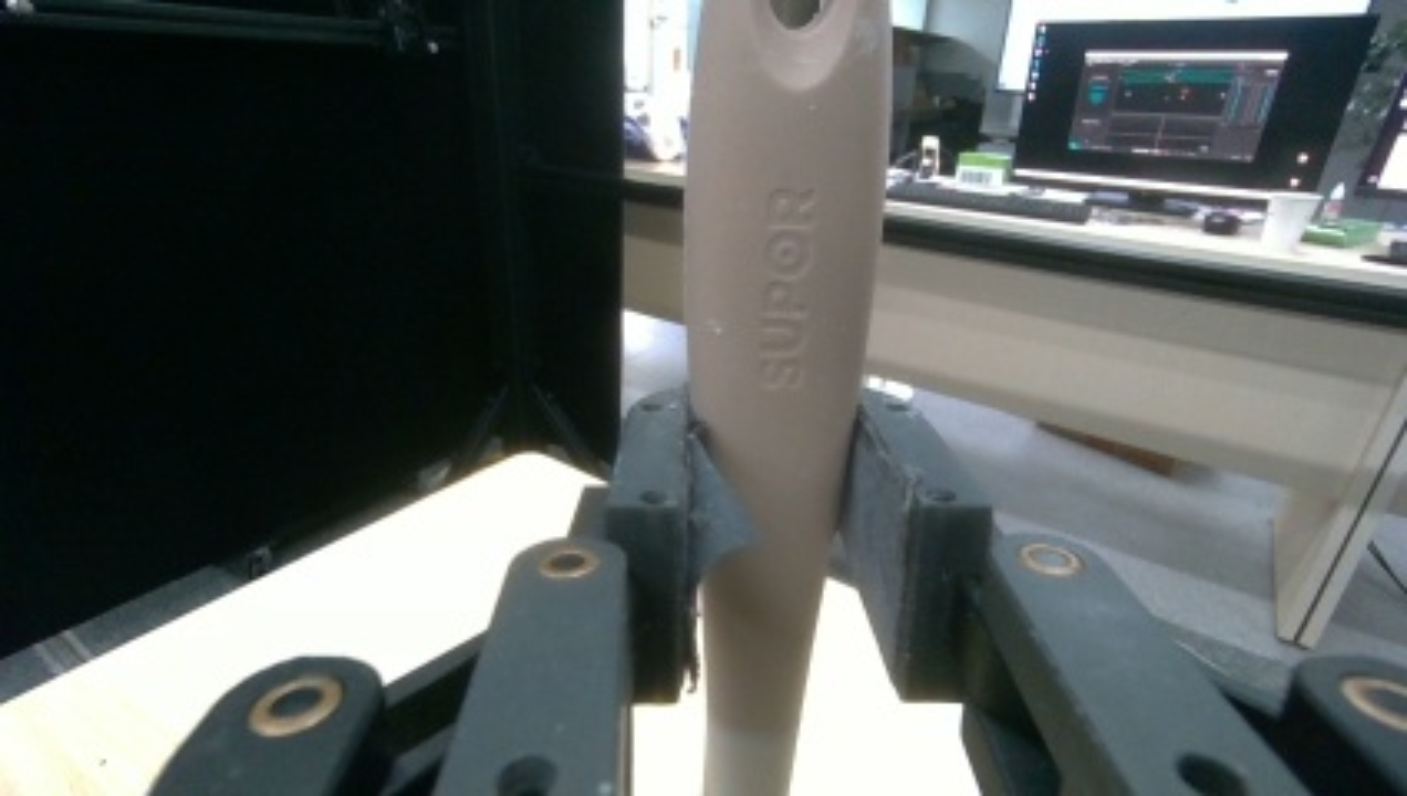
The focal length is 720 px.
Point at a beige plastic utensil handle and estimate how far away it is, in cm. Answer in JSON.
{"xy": [788, 117], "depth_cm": 8.0}
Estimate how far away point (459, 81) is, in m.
1.45
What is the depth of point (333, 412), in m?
1.43
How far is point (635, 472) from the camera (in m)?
0.08
